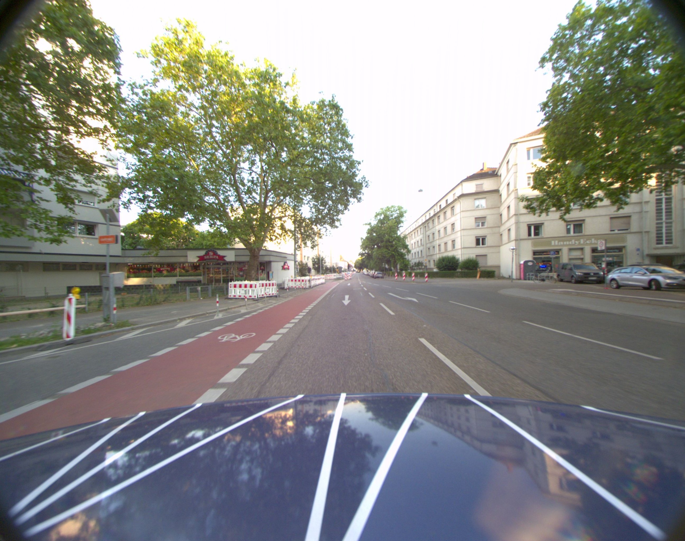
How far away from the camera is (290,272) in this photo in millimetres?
35003

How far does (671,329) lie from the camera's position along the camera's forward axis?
654cm

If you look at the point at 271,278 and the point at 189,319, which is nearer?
the point at 189,319

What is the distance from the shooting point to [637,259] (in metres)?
24.7

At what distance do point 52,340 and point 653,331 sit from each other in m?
16.0

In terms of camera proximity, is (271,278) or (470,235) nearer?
(271,278)

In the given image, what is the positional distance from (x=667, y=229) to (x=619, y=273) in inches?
767

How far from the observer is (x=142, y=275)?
24.0 metres

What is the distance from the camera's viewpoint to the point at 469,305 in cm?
1079

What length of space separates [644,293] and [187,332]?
21140 mm

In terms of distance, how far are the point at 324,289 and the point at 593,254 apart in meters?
29.4

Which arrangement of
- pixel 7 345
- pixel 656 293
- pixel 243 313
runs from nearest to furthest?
pixel 7 345
pixel 243 313
pixel 656 293

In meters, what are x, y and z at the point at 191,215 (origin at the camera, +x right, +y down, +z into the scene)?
(-8.18, -3.11, 12.94)

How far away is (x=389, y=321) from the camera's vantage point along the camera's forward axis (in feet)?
25.4

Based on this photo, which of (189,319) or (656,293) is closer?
(189,319)

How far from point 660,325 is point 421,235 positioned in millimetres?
59584

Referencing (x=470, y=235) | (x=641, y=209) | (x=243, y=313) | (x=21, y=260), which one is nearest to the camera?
(x=243, y=313)

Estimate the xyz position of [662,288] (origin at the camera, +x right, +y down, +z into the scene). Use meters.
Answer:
(16.83, 0.79, 12.69)

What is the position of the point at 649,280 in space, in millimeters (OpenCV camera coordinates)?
(16945, 408, 13321)

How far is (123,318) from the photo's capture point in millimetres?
9556

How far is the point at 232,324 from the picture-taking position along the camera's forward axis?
8413mm

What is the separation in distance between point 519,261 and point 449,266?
9.43 m

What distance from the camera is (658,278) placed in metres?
12.9
